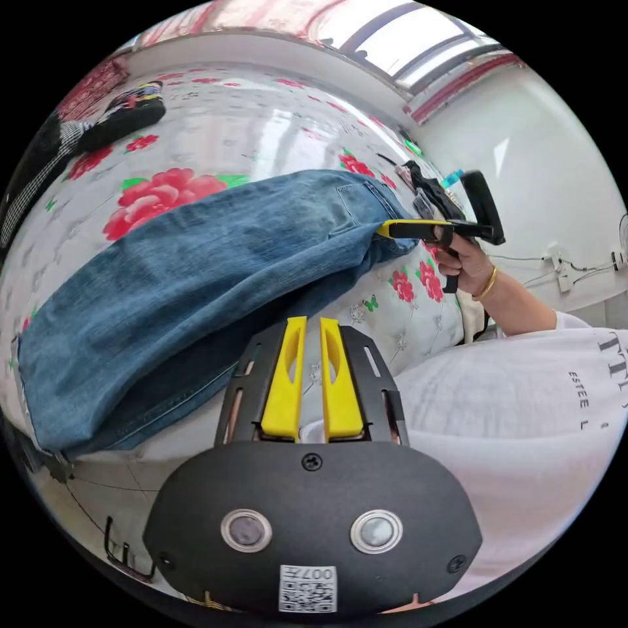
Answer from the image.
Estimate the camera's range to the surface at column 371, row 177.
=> 433 mm
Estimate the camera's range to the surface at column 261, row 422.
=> 62 mm
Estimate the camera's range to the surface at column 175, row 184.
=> 224 mm
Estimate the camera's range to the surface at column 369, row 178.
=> 422 mm
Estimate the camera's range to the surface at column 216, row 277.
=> 208 mm
